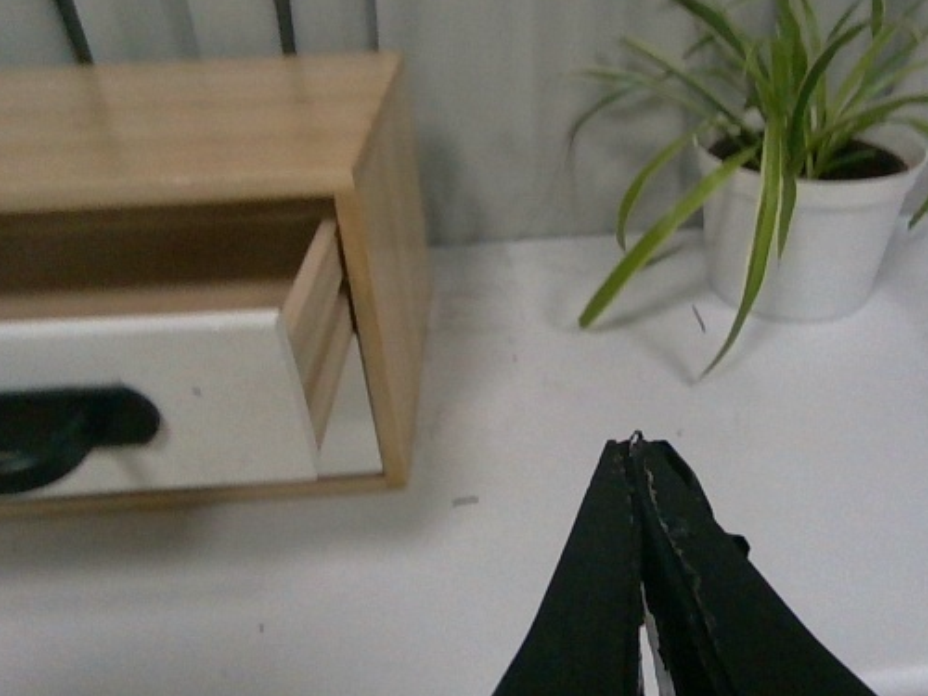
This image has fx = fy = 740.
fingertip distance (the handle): 24.3cm
